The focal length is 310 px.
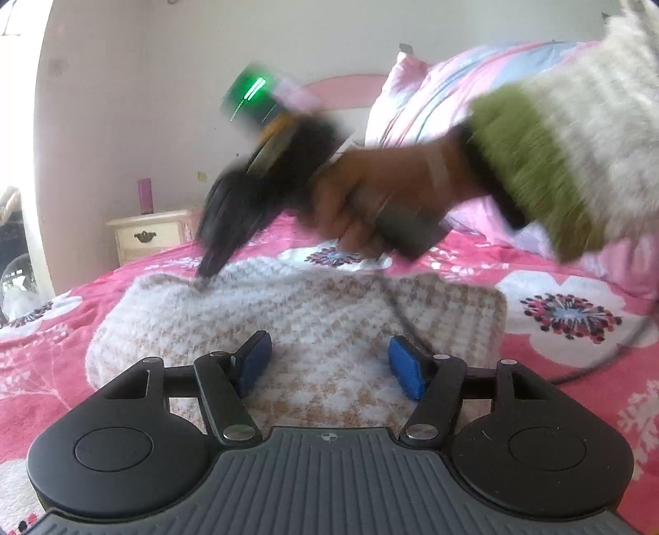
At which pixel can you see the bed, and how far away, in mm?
(568, 353), 217 mm

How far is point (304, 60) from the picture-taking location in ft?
3.621

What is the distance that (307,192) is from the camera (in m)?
0.194

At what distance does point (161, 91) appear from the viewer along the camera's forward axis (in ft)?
4.217

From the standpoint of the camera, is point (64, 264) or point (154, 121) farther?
point (154, 121)

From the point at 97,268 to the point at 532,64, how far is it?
1.737 metres

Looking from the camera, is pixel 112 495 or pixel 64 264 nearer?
pixel 112 495

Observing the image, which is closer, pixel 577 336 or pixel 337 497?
pixel 337 497

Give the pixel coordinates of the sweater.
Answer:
(297,312)

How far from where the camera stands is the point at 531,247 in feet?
1.447

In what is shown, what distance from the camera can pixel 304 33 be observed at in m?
1.062

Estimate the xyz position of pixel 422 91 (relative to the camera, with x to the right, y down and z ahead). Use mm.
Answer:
(229, -460, 666)

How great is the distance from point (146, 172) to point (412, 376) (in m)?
1.741

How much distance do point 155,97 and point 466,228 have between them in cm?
166.4

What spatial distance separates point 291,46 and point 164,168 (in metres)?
0.900

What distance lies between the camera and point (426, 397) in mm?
75

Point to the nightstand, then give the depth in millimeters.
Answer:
(148, 234), 1136 millimeters

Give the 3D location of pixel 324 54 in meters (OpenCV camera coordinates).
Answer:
(-0.030, -0.918, 1.076)

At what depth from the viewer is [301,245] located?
66.0 cm

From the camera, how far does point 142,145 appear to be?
1350mm
